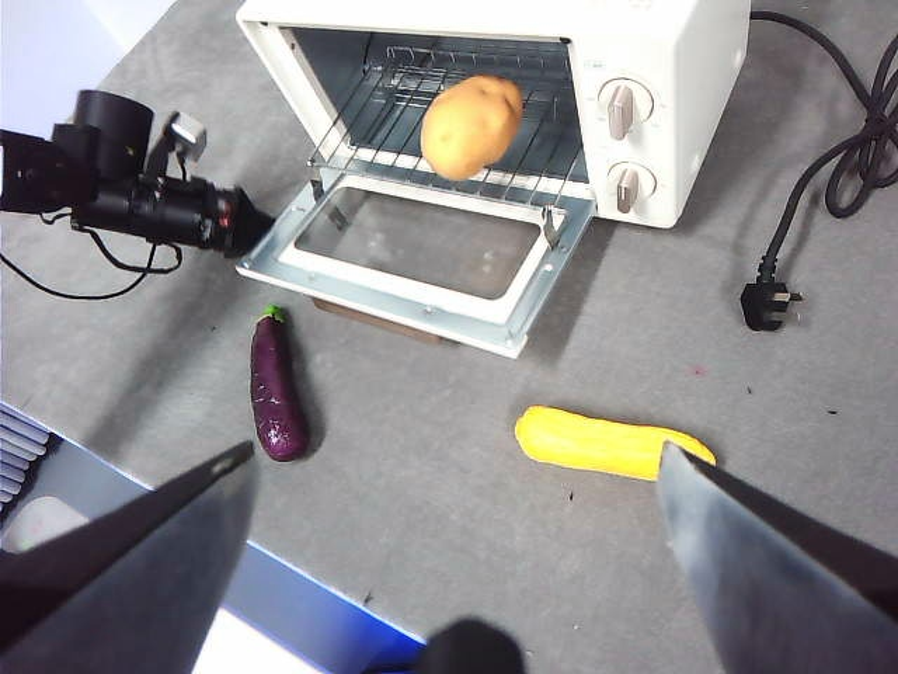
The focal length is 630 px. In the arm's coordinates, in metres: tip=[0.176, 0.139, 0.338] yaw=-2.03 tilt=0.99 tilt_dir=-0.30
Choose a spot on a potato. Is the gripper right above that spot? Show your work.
Potato: at (472, 122)
Where the gripper would land: (576, 669)
Gap right in the picture ≈ -0.031 m
Gap up in the picture ≈ 0.333 m
Picture right, in the arm's axes = (cos(yaw), sin(yaw)) = (cos(-2.03), sin(-2.03)) = (-0.443, -0.896)
Picture up, in the arm's axes = (-sin(yaw), cos(yaw)) = (0.896, -0.443)
Move = gap right × picture right + gap up × picture up = -0.031 × (-0.443, -0.896) + 0.333 × (0.896, -0.443) = (0.312, -0.120) m
Target = tip + move = (0.176, 0.139) + (0.312, -0.120) = (0.488, 0.019) m
Length of the move = √(0.312² + (-0.120)²) = 0.334 m
Lined up (within 0.02 m)? 0.334 ≥ 0.02, so no
